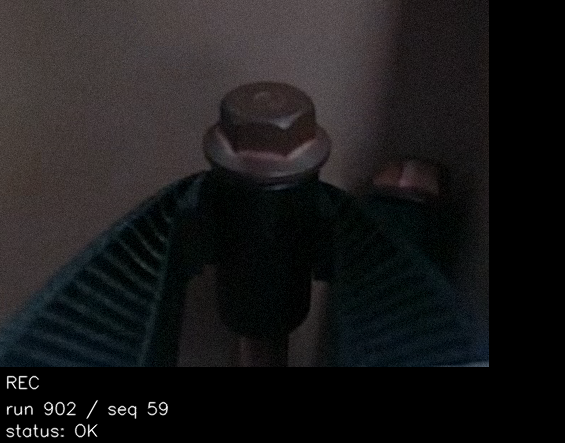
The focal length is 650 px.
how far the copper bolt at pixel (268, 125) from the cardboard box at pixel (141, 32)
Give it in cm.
7.4

